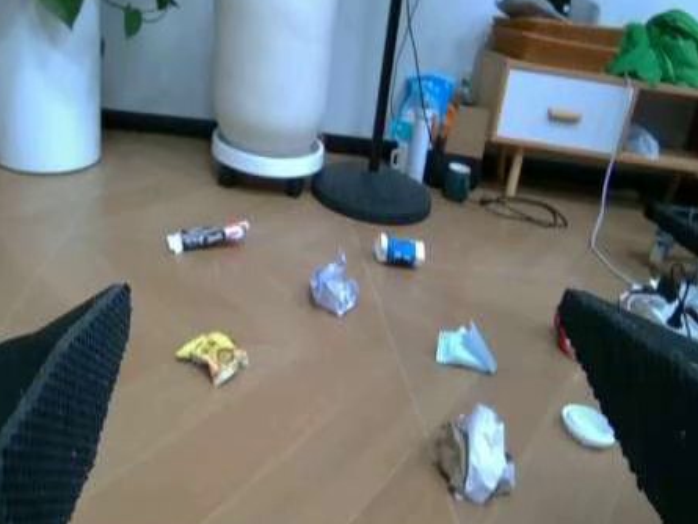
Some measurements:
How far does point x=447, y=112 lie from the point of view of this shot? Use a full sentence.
From the viewpoint of this photo, point x=447, y=112 is 6.6 feet away.
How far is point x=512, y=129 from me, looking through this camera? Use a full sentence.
The distance between the lens and point x=512, y=129 is 6.3 feet.
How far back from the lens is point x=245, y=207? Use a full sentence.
The distance between the lens and point x=245, y=207 is 5.1 feet.
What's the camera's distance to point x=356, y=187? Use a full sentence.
By my estimate, point x=356, y=187 is 5.7 feet from the camera.
